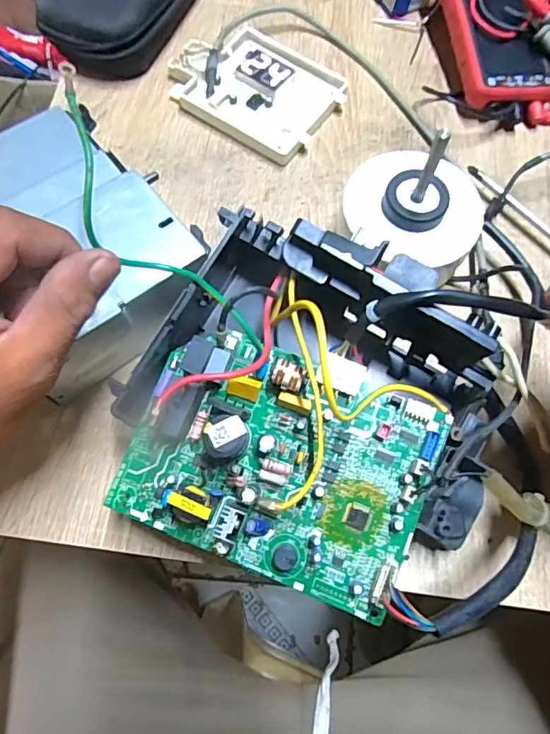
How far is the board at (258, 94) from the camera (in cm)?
42.0
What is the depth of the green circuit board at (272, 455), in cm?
26.5
